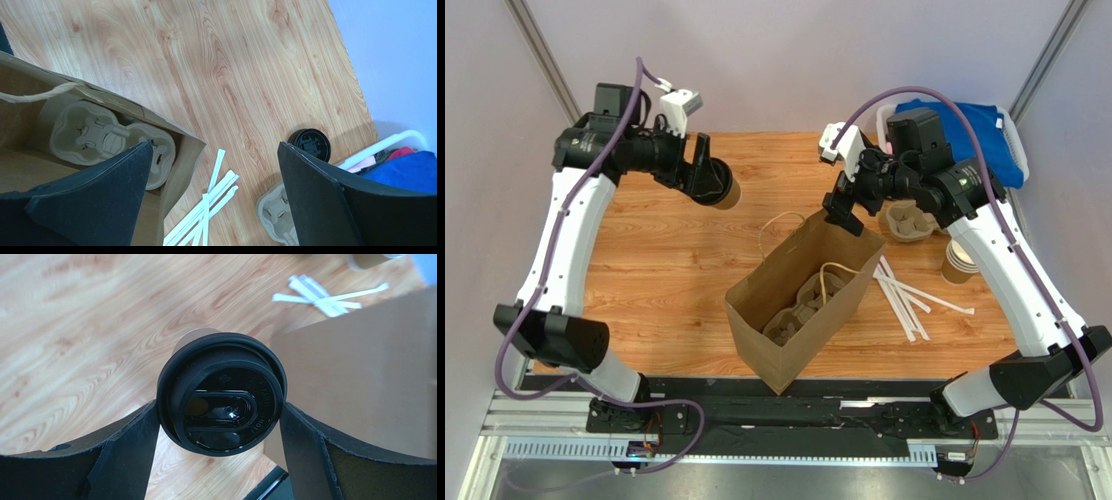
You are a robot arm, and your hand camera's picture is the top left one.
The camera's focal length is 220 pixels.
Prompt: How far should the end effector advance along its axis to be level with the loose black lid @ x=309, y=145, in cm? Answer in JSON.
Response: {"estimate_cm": 18.9}

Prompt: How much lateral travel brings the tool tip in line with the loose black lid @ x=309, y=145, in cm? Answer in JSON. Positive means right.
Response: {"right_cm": 20.9}

